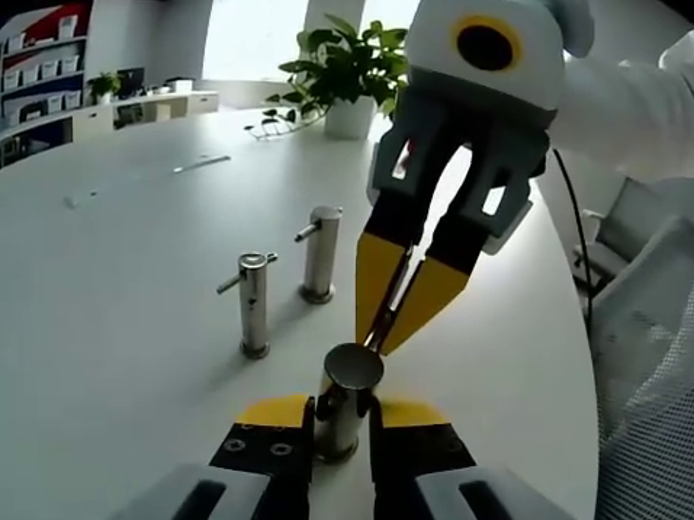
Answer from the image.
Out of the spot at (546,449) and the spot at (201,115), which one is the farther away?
spot at (201,115)
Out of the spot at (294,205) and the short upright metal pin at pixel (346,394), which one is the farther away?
spot at (294,205)
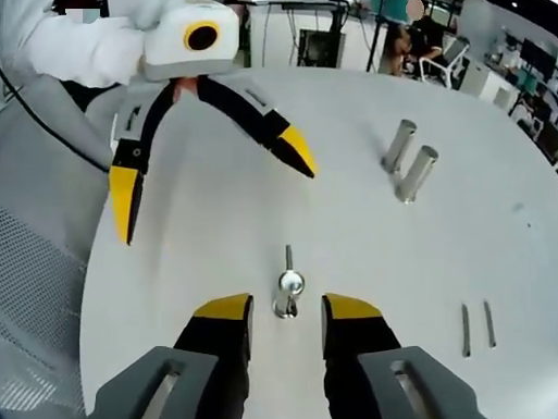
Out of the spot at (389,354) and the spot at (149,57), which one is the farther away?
spot at (149,57)
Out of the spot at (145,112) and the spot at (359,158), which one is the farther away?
spot at (359,158)
